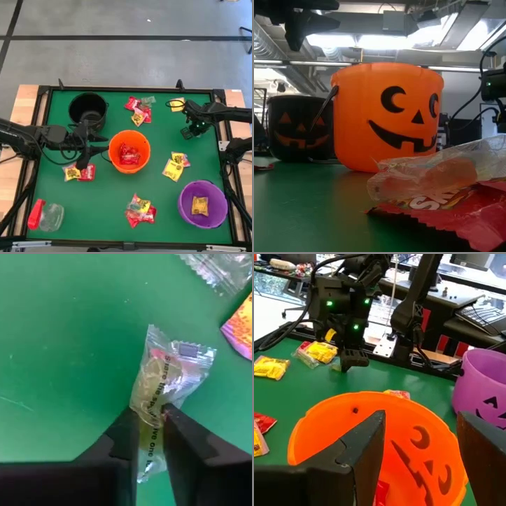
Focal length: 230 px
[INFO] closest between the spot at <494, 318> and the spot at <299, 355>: The spot at <299, 355>.
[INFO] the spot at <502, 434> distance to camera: 7 centimeters.
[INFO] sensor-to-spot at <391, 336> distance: 79 centimeters.
